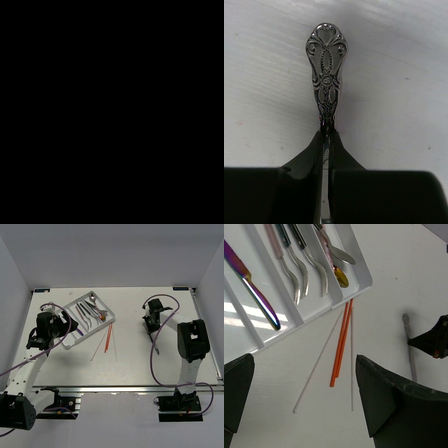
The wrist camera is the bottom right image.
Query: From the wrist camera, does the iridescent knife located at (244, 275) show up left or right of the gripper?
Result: Left.
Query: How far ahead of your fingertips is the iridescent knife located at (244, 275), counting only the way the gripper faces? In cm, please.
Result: About 18.7 centimetres.
